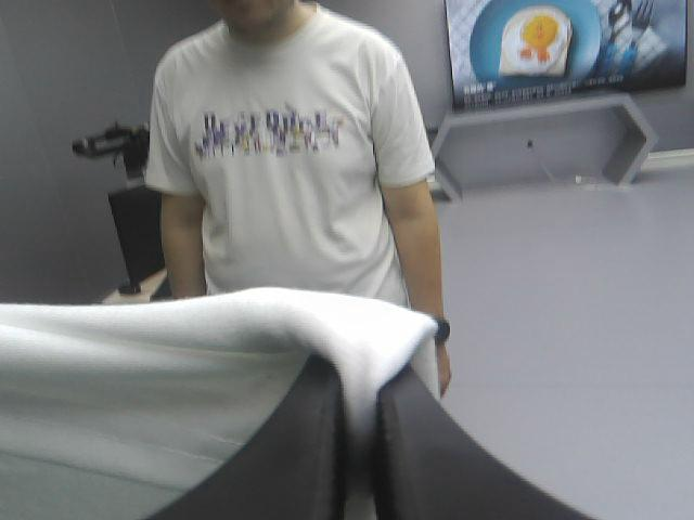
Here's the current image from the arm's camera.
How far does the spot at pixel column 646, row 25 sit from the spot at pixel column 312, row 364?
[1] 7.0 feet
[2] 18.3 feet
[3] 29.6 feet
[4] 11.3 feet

1

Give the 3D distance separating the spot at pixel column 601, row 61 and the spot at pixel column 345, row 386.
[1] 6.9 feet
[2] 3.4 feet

1

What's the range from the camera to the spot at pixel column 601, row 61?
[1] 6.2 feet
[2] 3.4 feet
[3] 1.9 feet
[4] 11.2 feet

1

